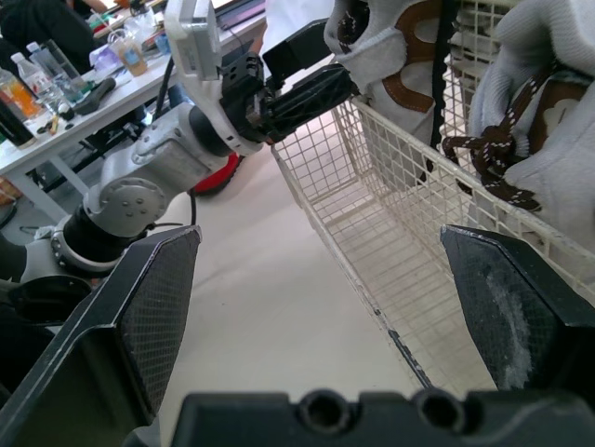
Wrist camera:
Quick check: how far is the spot at pixel x=153, y=41 from the spot at pixel x=131, y=300, in centimetres? Return JSON. -> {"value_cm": 145.9}
What distance separates the spot at pixel x=131, y=300 from the camera, in centimetres? Return JSON. -> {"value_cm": 6.3}
Which is closer: the spot at pixel x=153, y=41, the spot at pixel x=491, y=314? Return JSON. -> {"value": "spot at pixel x=491, y=314"}
Which is nearer to us in this shot, the spot at pixel x=442, y=292 or the spot at pixel x=446, y=52? Return JSON. -> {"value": "spot at pixel x=446, y=52"}
Which of the spot at pixel x=113, y=386 or the spot at pixel x=63, y=27 is the shorter distance from the camera? Return JSON. -> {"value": "spot at pixel x=113, y=386"}
Next, the distance between the spot at pixel x=63, y=27 and the spot at pixel x=113, y=386. Answer in centimetres. Return JSON. -> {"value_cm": 166.8}
